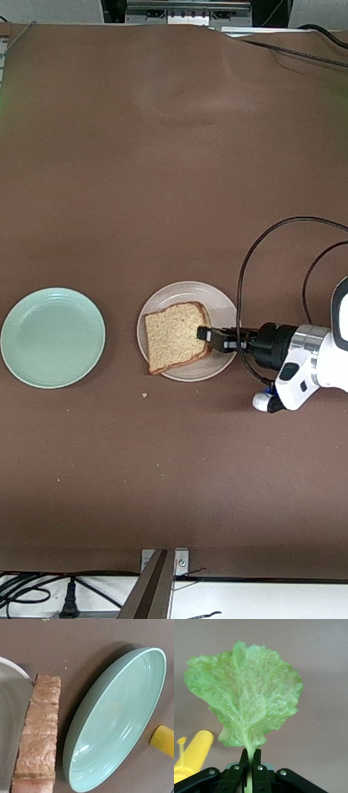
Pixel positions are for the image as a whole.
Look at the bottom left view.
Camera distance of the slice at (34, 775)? 0.135 m
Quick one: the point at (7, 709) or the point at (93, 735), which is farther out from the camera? The point at (93, 735)
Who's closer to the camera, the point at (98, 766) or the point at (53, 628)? The point at (53, 628)
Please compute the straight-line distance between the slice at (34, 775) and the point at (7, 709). 0.130 m
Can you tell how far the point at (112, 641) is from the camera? 0.368 m
